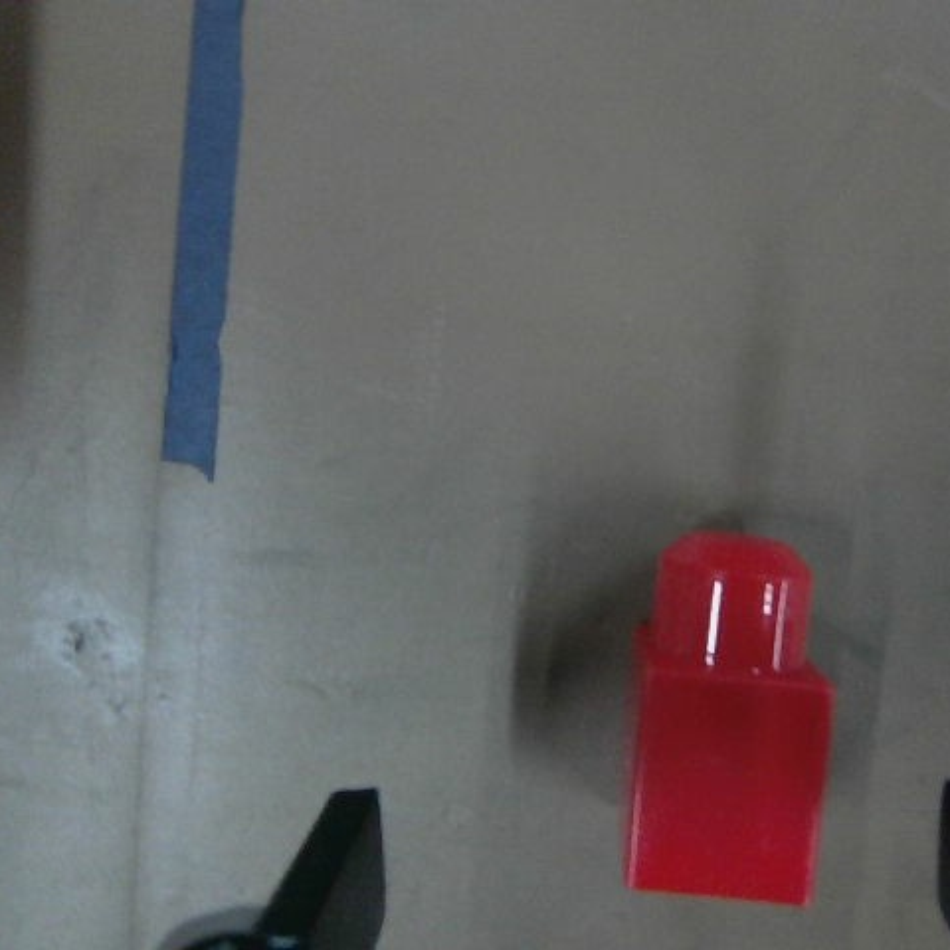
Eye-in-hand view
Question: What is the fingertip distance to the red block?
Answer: Approximately 1.1 in

